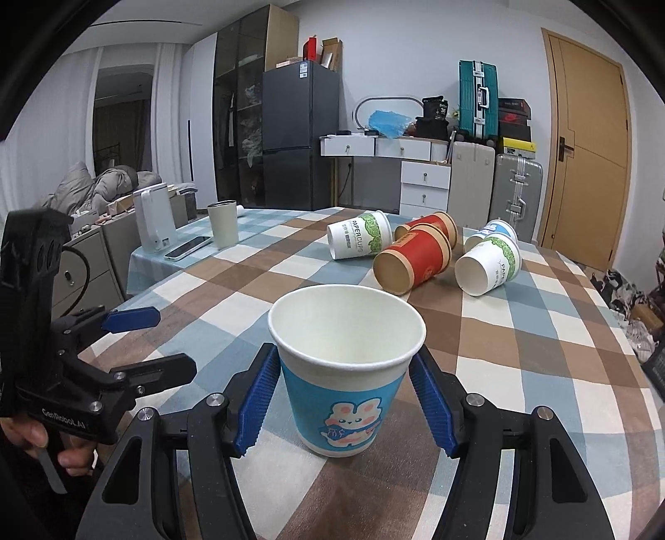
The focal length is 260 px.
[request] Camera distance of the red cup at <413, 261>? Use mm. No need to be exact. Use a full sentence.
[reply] Along the camera's viewing axis, the red cup at <413, 261> is 290 mm out.
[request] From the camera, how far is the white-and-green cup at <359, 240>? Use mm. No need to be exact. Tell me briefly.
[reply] The white-and-green cup at <359, 240> sits 374 mm from the camera.
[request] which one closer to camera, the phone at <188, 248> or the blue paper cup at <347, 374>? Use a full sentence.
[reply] Of the phone at <188, 248> and the blue paper cup at <347, 374>, the lower depth value goes to the blue paper cup.
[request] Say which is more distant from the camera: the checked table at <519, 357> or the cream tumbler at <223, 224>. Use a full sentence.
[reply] Depth comparison of the checked table at <519, 357> and the cream tumbler at <223, 224>: the farther is the cream tumbler.
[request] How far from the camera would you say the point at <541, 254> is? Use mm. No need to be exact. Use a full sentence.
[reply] In this image, the depth of the point at <541, 254> is roughly 479 mm.
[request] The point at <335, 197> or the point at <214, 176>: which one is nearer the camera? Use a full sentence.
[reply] Of the point at <335, 197> and the point at <214, 176>, the one in front from the camera's view is the point at <335, 197>.
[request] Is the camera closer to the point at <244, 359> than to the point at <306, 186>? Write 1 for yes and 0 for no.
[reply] 1
